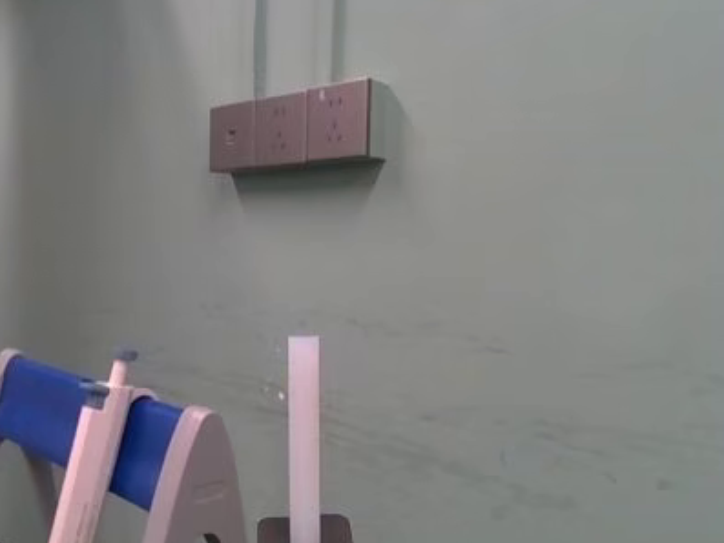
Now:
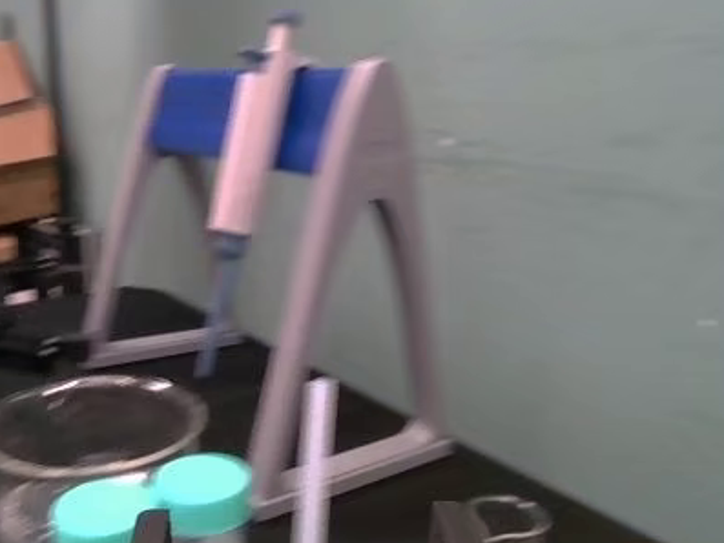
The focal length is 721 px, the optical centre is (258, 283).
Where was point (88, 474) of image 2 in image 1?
out of view
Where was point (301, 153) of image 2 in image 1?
[137, 485]
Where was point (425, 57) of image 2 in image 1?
[260, 317]
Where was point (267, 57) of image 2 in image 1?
[106, 393]
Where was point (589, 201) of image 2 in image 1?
[405, 466]
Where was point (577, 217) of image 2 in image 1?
[395, 480]
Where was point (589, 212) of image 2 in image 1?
[406, 476]
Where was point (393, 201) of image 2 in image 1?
[220, 537]
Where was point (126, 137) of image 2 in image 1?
out of view
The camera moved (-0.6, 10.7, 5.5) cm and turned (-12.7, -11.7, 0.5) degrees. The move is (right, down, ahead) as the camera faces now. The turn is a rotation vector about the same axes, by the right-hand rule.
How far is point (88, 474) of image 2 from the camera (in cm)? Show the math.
Same point in image 1: out of view, so can't triangulate
Depth ≈ 26.1 cm
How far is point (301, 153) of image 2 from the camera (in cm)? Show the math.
Same point in image 1: (137, 485)
Lens distortion: small
With the camera's turn undone = (137, 485) rotated by (12.7, 11.7, -0.5) degrees = (289, 319)
Disparity in y = 319 − 153 = 166 px
Pixels from centre = 319 − 283 = 36 px
Depth = (focal length × move down − pixels from centre × move ahead) / disparity = (721 × 10.7 − 36 × 5.5) / 166 = (7714.7 − 198) / 166 = 7516.7 / 166 = 45.3 cm
